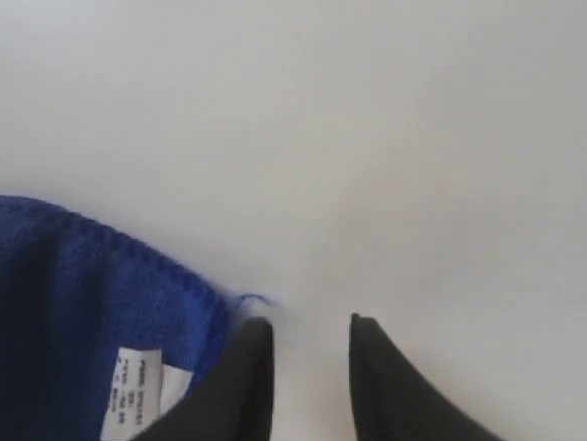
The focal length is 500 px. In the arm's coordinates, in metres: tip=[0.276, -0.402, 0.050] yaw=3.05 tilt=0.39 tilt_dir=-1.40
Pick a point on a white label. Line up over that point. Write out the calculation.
White label: pixel (134, 405)
Going straight down, the gripper lands at: (319, 327)
Gap right in the picture ≈ -0.053 m
Gap up in the picture ≈ -0.021 m
Picture right, in the arm's axes = (cos(yaw), sin(yaw)) = (cos(3.05), sin(3.05)) = (-0.996, 0.091)
Picture up, in the arm's axes = (-sin(yaw), cos(yaw)) = (-0.091, -0.996)
Move = gap right · picture right + gap up · picture up = -0.053 · (-0.996, 0.091) + (-0.021) · (-0.091, -0.996) = (0.055, 0.016) m
Goal = tip + move = (0.276, -0.402) + (0.055, 0.016) = (0.331, -0.386) m
Length of the move = √(0.055² + 0.016²) = 0.057 m
Lined up to begin with (within 0.02 m)? 0.057 ≥ 0.02, so no
